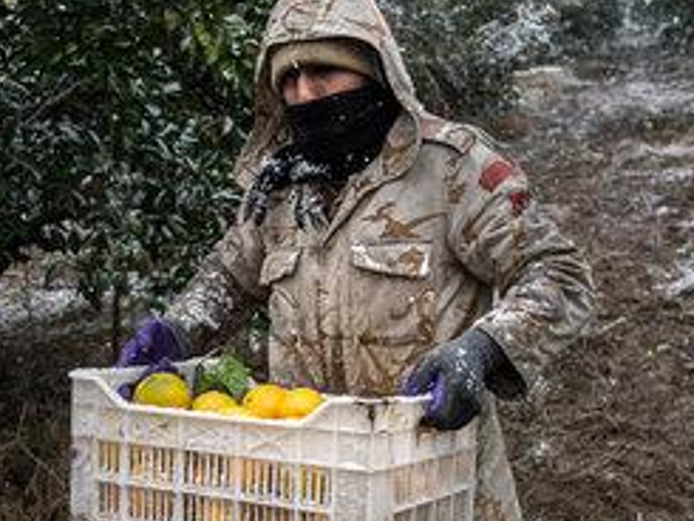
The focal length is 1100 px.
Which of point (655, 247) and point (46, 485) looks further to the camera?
point (655, 247)

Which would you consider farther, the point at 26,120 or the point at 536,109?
the point at 536,109

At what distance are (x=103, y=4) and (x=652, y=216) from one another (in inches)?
309

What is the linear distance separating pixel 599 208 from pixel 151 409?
381 inches

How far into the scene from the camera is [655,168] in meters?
13.3

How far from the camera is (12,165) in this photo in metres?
4.22

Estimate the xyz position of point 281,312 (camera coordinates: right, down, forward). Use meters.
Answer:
(-0.16, 0.13, 2.75)

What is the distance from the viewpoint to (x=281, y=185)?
2847mm

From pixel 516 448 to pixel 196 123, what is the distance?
8.10ft

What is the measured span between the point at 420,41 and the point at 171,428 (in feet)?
32.7

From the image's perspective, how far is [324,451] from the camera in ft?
6.82

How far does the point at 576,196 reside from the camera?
12.1 meters

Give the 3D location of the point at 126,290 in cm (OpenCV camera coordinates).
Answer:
(-98, 13, 496)

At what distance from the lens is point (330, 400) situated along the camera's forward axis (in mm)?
2065

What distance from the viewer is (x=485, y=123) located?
16.3 meters

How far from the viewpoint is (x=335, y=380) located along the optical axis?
2694 mm

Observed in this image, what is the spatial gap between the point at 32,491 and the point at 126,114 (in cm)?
174

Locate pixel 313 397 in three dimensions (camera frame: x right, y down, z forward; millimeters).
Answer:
(-70, 289, 2318)

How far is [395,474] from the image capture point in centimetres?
208

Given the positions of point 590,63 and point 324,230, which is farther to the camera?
point 590,63

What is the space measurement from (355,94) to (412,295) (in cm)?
51

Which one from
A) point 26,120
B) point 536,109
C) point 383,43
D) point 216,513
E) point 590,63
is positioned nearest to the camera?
point 216,513

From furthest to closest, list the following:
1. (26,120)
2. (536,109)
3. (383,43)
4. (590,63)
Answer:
(590,63)
(536,109)
(26,120)
(383,43)
